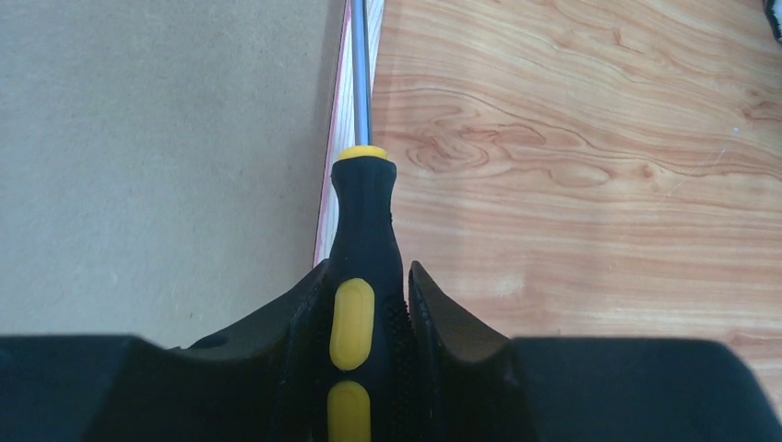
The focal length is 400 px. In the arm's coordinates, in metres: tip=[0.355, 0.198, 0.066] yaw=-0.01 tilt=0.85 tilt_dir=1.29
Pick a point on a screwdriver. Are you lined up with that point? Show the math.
Screwdriver: pixel (364, 221)
Spot straight below the gripper: (371, 270)
Gap right in the image ≈ -0.009 m
Gap up in the image ≈ 0.021 m
Image right, in the arm's axes = (cos(yaw), sin(yaw)) = (cos(-0.01), sin(-0.01)) = (1.000, -0.010)
Image up, in the arm's axes = (-sin(yaw), cos(yaw)) = (0.010, 1.000)
Move = gap right · image right + gap up · image up = -0.009 · (1.000, -0.010) + 0.021 · (0.010, 1.000) = (-0.009, 0.021) m
Target = tip + move = (0.355, 0.198) + (-0.009, 0.021) = (0.346, 0.219) m
Length of the move = √((-0.009)² + 0.021²) = 0.023 m
Lined up (within 0.02 m)? 0.023 ≥ 0.02, so no
